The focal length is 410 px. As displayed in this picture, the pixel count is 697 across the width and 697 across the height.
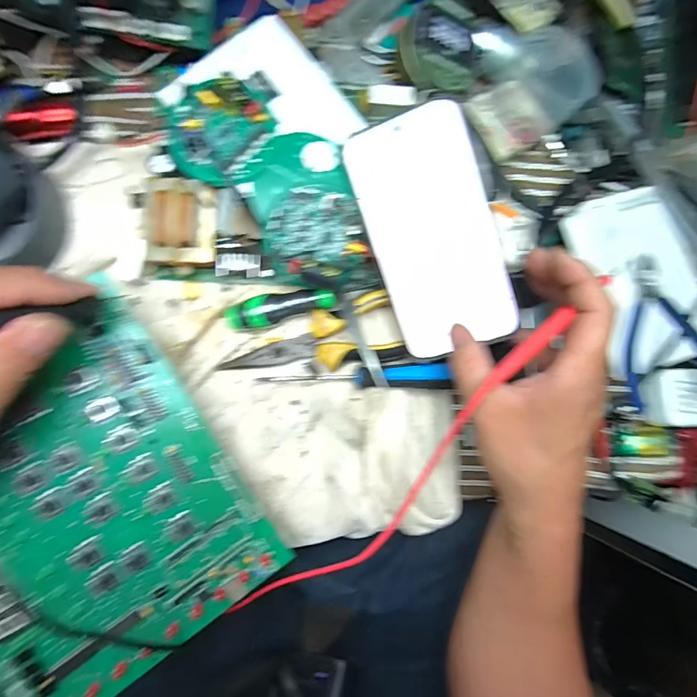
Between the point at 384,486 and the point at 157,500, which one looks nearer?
the point at 157,500

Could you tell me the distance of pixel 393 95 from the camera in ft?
0.985

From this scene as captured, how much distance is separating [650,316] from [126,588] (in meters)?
0.408

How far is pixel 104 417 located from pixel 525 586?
0.280 m

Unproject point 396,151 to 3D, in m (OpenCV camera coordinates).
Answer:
(0.031, -0.130, 0.272)

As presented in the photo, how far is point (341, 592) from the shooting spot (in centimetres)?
36.1

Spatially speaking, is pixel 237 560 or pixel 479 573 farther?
pixel 479 573

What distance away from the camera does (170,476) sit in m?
0.252

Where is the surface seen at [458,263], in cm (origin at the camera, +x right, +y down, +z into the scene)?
(7.5, -5.8, 28.2)

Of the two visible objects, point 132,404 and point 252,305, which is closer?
point 132,404

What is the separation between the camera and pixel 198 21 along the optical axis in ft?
0.920

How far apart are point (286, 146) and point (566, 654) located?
0.394m

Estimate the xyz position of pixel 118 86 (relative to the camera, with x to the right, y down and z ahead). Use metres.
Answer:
(-0.181, -0.206, 0.323)

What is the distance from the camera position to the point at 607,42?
0.347 metres

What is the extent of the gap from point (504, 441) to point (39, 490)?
0.269 m

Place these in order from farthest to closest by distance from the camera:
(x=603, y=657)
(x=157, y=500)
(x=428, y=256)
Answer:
(x=603, y=657)
(x=428, y=256)
(x=157, y=500)

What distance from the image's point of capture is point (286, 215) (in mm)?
278

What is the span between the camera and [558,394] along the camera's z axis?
9.01 inches

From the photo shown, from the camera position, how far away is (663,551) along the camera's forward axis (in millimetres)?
559

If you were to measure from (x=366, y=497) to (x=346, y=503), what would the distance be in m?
0.016

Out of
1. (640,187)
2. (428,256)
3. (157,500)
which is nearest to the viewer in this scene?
(157,500)

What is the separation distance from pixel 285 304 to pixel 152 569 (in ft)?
0.626

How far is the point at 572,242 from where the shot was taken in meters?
0.324
